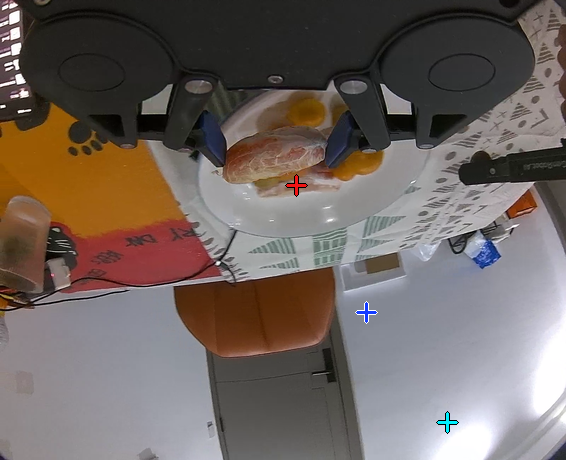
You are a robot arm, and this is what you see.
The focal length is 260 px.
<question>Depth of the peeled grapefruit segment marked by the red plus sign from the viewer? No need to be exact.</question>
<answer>25 cm</answer>
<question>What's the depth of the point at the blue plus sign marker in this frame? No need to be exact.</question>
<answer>159 cm</answer>
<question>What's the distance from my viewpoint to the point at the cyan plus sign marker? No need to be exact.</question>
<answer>113 cm</answer>
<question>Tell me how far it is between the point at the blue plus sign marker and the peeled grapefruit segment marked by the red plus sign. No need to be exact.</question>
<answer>159 cm</answer>
